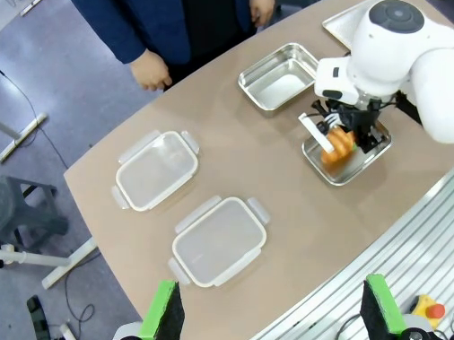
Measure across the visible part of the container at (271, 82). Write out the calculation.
Actual size ≈ 18.5 cm
Edge pixels: (249, 97), (312, 55)
Size in pixels = √((312 - 249)² + (97 - 55)²) = 76 px
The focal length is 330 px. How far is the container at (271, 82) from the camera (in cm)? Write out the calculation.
Depth = focal length · actual size / size in pixels = 330 · 18.5 / 76 = 80.3 cm
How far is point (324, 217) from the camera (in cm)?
69.4
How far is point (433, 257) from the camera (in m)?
0.80
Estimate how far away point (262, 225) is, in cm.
69.2
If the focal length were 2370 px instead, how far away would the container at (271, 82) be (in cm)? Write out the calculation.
Depth = focal length · actual size / size in pixels = 2370 · 18.5 / 76 = 576.9 cm
